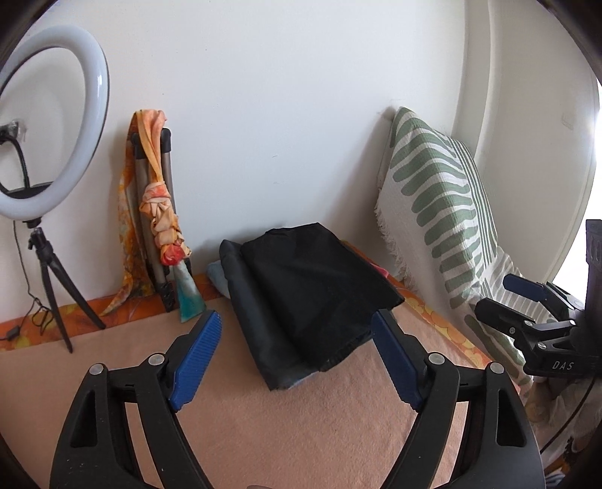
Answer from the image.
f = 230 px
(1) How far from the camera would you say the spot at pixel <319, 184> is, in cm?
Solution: 47.8 cm.
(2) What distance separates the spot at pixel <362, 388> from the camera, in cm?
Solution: 27.6 cm.
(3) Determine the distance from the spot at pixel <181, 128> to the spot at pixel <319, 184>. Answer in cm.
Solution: 30.1 cm.
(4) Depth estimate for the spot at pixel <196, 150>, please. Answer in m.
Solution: 0.302 m.
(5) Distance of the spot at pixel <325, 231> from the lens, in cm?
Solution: 41.9 cm.
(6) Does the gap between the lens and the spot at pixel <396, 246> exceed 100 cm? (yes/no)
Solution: No.
